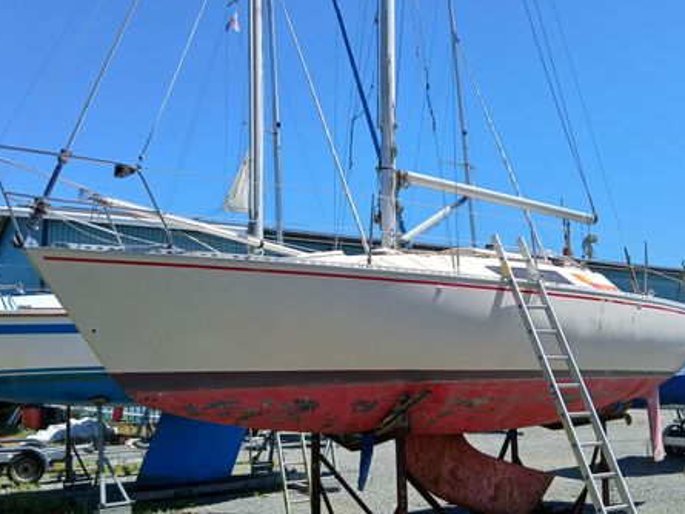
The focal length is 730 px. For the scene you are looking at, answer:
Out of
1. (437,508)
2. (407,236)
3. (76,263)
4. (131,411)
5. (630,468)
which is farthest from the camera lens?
(131,411)

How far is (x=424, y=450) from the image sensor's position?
5895 millimetres

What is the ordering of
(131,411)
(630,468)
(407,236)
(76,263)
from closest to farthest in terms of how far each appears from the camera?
(76,263), (407,236), (630,468), (131,411)

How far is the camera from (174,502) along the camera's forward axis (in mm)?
9200

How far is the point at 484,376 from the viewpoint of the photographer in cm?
559

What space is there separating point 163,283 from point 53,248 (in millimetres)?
683

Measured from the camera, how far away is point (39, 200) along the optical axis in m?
5.13

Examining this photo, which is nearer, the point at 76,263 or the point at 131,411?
the point at 76,263

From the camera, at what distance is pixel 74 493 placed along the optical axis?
9.09m

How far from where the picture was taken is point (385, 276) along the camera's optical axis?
4995 mm

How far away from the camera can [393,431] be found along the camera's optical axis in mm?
5440

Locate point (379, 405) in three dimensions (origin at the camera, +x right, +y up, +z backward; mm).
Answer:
(272, -1085, -5326)

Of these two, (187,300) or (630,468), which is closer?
(187,300)

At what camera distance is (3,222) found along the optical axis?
67.3 ft

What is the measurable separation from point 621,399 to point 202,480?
5.39 metres

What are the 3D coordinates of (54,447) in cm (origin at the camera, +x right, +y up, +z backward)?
(-480, -318, -1256)

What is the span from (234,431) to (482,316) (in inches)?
220

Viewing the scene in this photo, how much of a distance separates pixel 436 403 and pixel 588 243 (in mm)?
5869

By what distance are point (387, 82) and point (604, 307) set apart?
113 inches

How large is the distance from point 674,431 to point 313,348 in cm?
950

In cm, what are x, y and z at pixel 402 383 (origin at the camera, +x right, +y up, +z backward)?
(44, -92, -526)

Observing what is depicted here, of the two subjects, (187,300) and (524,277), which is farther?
(524,277)

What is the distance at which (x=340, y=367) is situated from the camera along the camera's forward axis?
501 cm
